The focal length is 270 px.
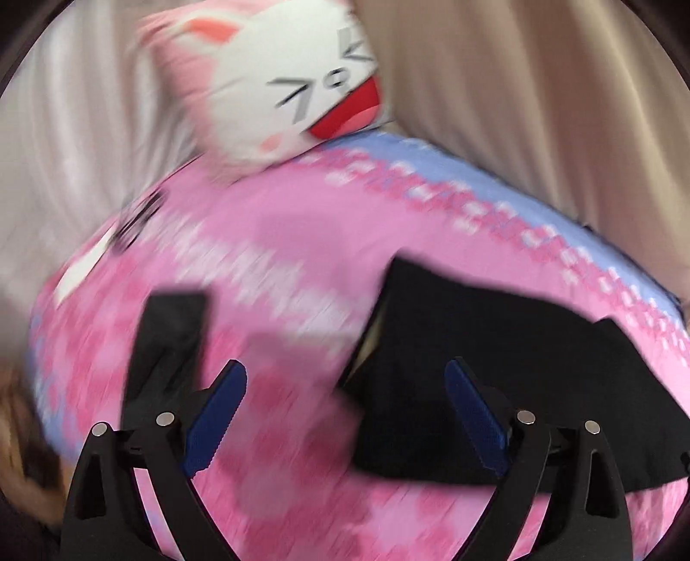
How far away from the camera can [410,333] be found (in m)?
0.23

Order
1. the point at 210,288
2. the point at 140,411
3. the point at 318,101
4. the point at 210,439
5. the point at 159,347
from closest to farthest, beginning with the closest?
the point at 210,439, the point at 140,411, the point at 159,347, the point at 210,288, the point at 318,101

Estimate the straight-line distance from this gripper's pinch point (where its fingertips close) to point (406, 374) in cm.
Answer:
9.3

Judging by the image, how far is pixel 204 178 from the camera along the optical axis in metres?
0.37

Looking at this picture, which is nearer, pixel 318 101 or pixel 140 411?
pixel 140 411

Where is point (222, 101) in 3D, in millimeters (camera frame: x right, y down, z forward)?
(-175, -263, 273)

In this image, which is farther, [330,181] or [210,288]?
[330,181]

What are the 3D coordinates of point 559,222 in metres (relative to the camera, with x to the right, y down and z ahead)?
(0.440, -0.143, 0.414)

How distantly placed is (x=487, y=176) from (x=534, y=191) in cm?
10.7

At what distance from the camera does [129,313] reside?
213mm

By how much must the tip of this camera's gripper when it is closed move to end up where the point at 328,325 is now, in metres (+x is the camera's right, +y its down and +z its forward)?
(-0.017, -0.004, 0.104)

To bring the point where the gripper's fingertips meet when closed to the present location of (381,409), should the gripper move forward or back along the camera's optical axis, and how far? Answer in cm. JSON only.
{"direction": "forward", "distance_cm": 5.6}

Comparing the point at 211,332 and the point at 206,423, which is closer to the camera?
the point at 206,423

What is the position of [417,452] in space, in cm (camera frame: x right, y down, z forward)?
(5.2, 12.0, 16.8)

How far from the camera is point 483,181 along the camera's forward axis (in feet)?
1.47

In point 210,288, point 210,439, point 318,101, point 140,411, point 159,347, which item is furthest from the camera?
point 318,101

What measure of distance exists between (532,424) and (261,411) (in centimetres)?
18.1

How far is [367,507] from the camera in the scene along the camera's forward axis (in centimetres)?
14.4

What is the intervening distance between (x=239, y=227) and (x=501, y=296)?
319 mm

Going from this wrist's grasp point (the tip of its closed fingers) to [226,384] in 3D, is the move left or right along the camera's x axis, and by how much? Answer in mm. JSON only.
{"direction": "left", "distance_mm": 47}

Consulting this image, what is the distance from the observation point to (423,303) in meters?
0.25

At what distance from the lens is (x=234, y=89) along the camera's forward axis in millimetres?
266

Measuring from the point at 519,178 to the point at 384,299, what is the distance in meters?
0.42

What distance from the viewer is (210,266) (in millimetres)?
262

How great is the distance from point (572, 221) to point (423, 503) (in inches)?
23.20

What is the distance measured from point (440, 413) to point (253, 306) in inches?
7.40

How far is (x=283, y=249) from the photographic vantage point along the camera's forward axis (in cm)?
28.4
